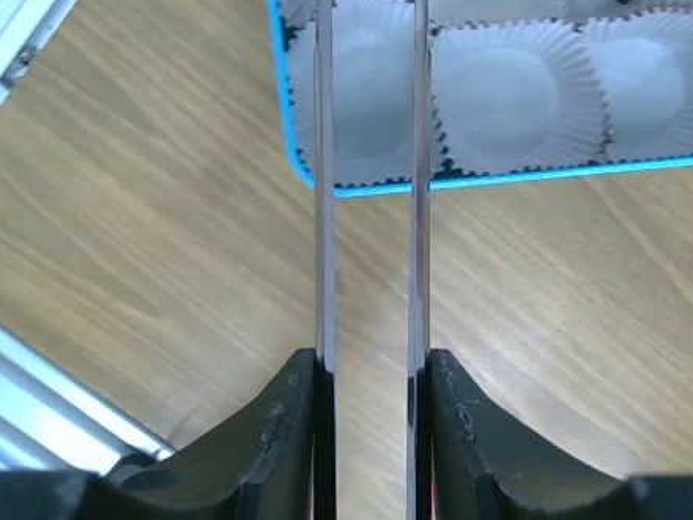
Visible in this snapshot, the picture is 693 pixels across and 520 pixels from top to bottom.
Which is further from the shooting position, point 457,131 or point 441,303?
point 441,303

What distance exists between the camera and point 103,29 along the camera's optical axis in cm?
28.0

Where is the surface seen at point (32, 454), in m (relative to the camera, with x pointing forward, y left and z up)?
(0.327, 0.165, -0.103)

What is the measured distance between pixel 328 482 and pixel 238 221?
18.5cm

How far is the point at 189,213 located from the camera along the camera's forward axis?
0.299m

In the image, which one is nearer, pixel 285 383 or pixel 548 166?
pixel 285 383

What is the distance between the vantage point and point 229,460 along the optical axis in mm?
81

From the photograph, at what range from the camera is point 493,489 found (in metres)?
0.066

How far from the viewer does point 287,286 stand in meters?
0.307

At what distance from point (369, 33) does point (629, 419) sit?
0.239 m

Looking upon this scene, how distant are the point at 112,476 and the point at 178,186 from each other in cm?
15.6

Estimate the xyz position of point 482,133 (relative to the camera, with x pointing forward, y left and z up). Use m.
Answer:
(0.267, -0.059, 0.055)

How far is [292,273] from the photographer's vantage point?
305mm

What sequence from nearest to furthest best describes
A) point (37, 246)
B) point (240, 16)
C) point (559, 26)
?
point (559, 26)
point (240, 16)
point (37, 246)

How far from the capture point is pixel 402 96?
0.907ft

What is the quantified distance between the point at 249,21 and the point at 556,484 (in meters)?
0.257

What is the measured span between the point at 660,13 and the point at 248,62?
17.7 cm

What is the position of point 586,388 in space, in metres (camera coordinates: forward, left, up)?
(0.318, -0.128, -0.068)

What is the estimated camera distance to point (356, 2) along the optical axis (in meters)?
0.254

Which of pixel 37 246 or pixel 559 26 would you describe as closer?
pixel 559 26

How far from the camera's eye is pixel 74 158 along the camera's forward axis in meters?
0.293

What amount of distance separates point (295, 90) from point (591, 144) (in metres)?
0.128

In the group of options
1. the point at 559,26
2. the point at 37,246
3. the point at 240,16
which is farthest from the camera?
the point at 37,246
